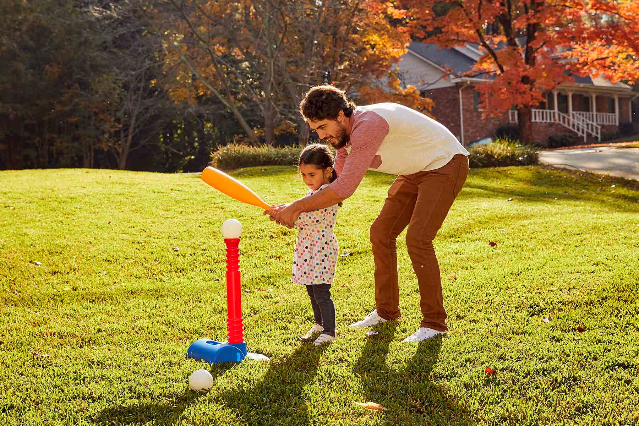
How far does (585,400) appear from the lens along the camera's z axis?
119 inches

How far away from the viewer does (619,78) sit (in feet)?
65.4

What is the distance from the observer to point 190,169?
88.5 feet

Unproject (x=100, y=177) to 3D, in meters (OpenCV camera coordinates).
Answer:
(-4.79, -0.78, 12.95)

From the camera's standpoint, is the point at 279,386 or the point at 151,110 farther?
the point at 151,110

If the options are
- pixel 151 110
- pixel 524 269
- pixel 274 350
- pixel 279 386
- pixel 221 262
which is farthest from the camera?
pixel 151 110

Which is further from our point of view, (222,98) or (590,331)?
(222,98)

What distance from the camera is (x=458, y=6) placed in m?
19.7

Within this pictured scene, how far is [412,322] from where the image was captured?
449cm

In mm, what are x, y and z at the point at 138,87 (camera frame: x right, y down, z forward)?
(-7363, -5123, 24094)

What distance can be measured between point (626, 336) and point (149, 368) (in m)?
3.09

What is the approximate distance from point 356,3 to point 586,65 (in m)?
7.86

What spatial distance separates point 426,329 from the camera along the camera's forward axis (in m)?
4.07

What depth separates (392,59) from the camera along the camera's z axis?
19828 millimetres

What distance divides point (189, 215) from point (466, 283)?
4.85m

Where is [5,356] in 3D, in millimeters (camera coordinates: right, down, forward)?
(-2153, 988, 4062)

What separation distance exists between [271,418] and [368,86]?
17124mm

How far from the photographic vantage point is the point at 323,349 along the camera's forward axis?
3938 mm

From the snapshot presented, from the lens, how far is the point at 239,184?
146 inches

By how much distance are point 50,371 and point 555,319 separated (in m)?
3.50

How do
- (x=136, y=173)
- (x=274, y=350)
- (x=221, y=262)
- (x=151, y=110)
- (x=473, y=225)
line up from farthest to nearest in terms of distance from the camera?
1. (x=151, y=110)
2. (x=136, y=173)
3. (x=473, y=225)
4. (x=221, y=262)
5. (x=274, y=350)

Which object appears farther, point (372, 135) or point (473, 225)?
point (473, 225)

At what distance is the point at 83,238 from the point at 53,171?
7.91 m
